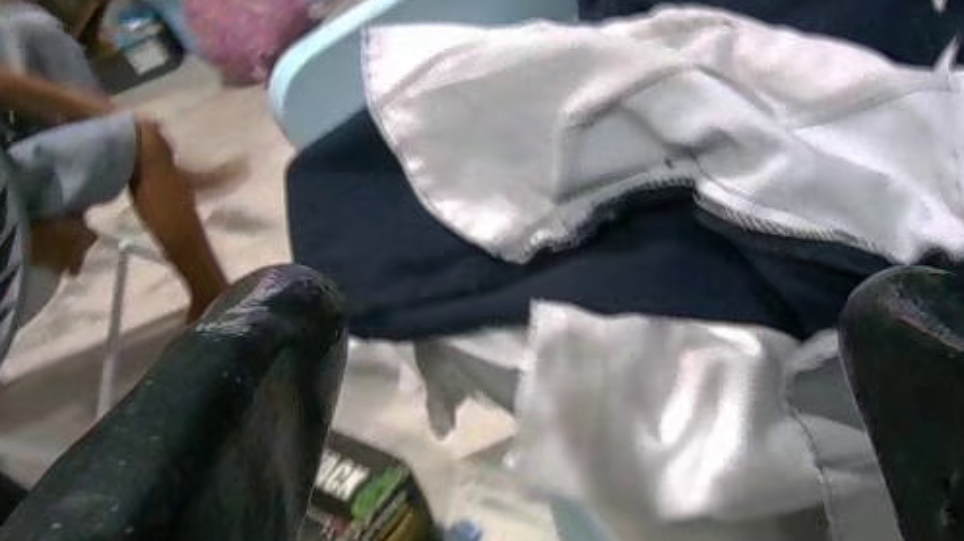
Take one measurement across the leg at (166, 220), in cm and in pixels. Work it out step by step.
Physical span ~ 6.3 cm
Edge pixels: (148, 229), (195, 206)
Span in the image = sqrt((195 - 148)**2 + (229 - 206)**2) = 52 px
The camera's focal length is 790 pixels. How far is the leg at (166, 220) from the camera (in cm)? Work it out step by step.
Depth = focal length * physical span / span in the image = 790 * 6.3 / 52 = 95.7 cm
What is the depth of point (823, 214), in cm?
22.8
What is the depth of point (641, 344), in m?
0.252
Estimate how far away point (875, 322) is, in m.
0.092
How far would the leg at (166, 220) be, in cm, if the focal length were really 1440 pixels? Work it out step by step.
Depth = focal length * physical span / span in the image = 1440 * 6.3 / 52 = 174.5 cm
